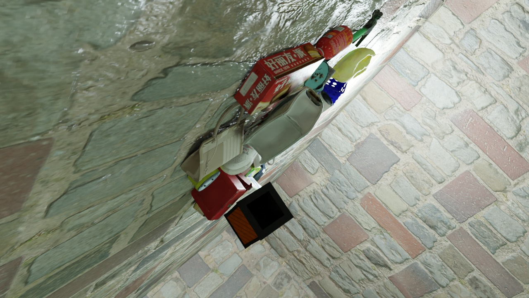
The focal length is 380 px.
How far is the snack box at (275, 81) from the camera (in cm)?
87.1
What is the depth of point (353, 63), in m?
1.231
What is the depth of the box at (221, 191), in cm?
123.1
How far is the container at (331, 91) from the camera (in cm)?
139.3
